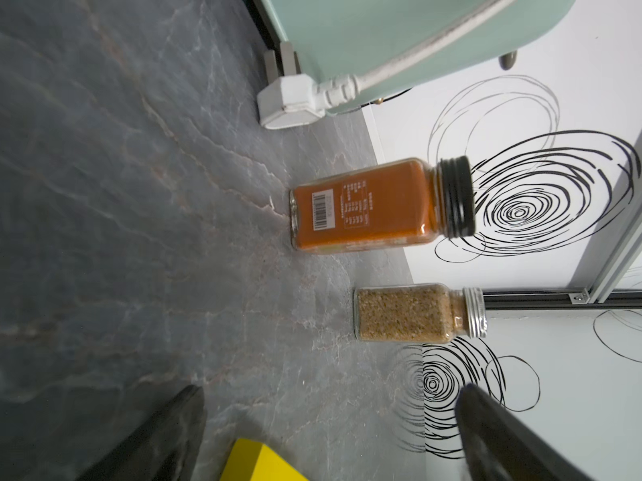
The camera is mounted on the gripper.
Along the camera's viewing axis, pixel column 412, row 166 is 141 mm out.
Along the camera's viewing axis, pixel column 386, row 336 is 250 mm out.
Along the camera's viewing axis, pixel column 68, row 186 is 75 mm out.
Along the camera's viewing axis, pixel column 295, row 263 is 176 mm out.
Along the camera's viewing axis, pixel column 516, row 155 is 455 mm out.
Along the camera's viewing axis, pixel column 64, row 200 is 74 mm out.
